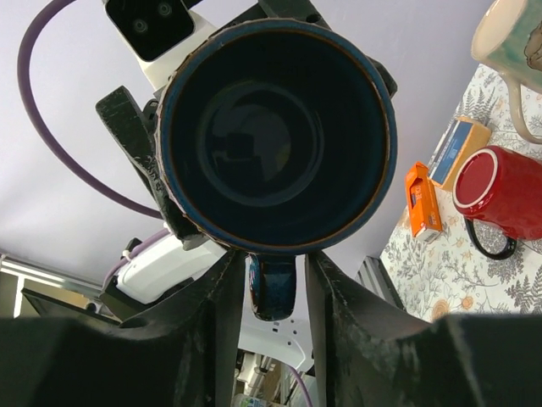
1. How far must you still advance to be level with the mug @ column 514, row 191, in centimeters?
Looks like 17 cm.
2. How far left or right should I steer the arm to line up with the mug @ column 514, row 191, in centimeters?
Just about 24 cm right.
